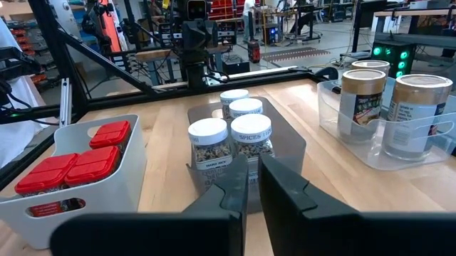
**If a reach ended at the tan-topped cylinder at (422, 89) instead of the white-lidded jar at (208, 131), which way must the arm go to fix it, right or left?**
left

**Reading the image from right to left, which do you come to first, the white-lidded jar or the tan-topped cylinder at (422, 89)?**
the tan-topped cylinder

